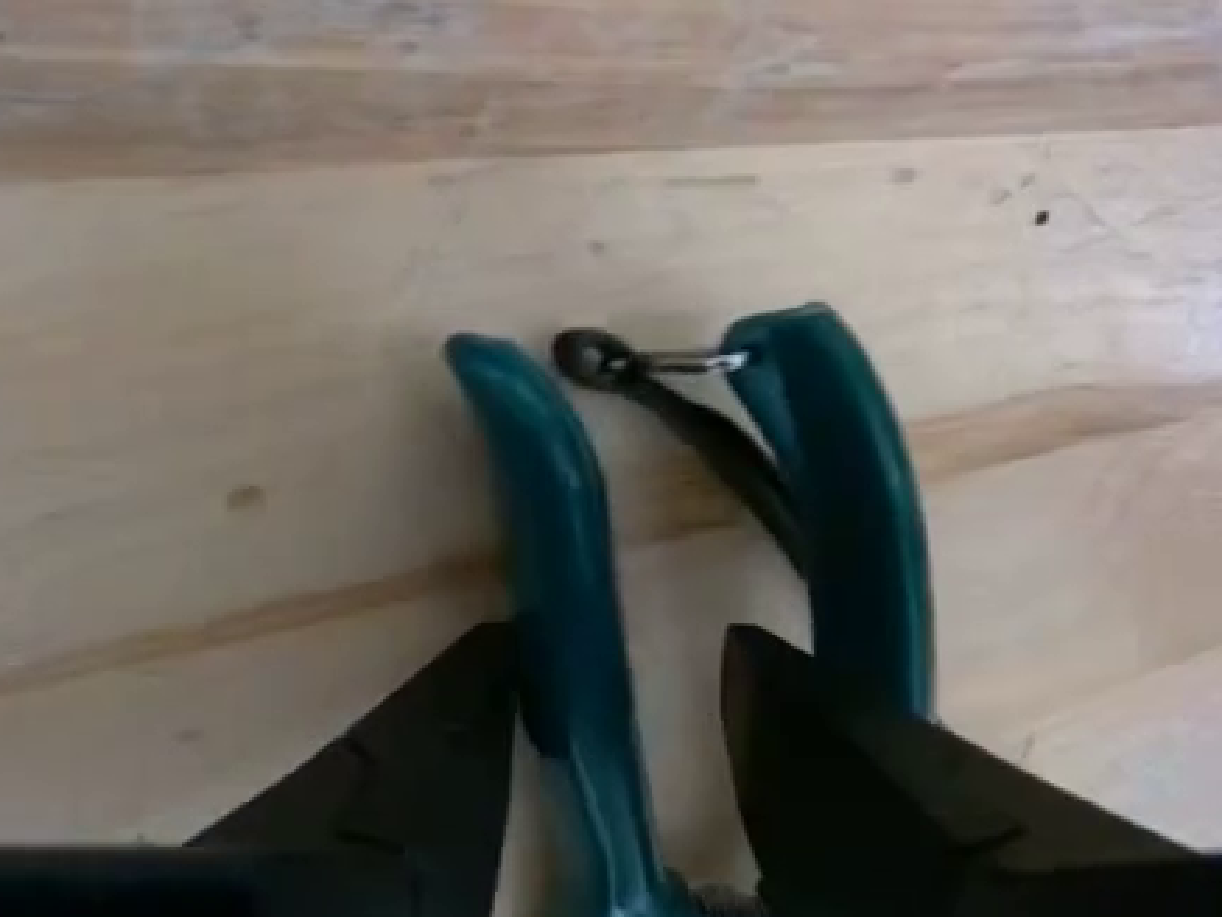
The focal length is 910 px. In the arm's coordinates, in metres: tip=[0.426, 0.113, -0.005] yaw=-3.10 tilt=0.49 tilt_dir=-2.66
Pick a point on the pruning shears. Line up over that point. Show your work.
Pruning shears: at (571, 560)
Going straight down, the gripper lands at: (609, 660)
Gap right in the picture ~ -0.015 m
Gap up in the picture ~ 0.017 m
Picture right, in the arm's axes = (cos(yaw), sin(yaw)) = (cos(-3.10), sin(-3.10)) = (-0.999, -0.042)
Picture up, in the arm's axes = (-sin(yaw), cos(yaw)) = (0.042, -0.999)
Move = gap right * picture right + gap up * picture up = -0.015 * (-0.999, -0.042) + 0.017 * (0.042, -0.999) = (0.016, -0.016) m
Target = tip + move = (0.426, 0.113) + (0.016, -0.016) = (0.442, 0.097) m
Distance to move = sqrt(0.016**2 + (-0.016)**2) = 0.023 m
Lined up before the move (within 0.02 m)? 0.023 >= 0.02, so no
